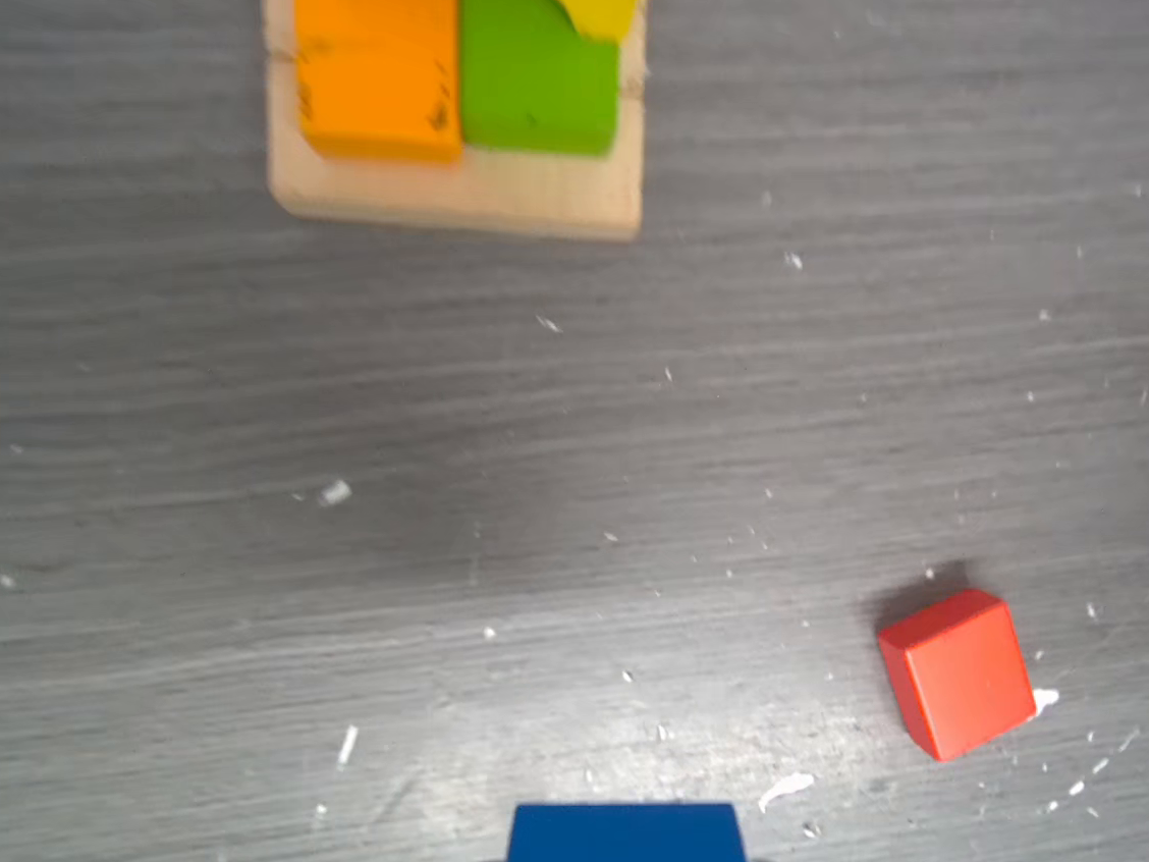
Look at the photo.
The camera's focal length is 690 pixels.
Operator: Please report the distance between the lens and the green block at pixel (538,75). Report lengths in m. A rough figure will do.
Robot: 0.12 metres
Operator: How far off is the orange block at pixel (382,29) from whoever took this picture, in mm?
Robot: 119 millimetres
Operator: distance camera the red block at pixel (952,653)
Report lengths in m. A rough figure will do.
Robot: 0.17 metres
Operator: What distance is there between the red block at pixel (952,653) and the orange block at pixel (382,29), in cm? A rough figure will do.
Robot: 17 centimetres
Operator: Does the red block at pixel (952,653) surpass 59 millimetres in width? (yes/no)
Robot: No
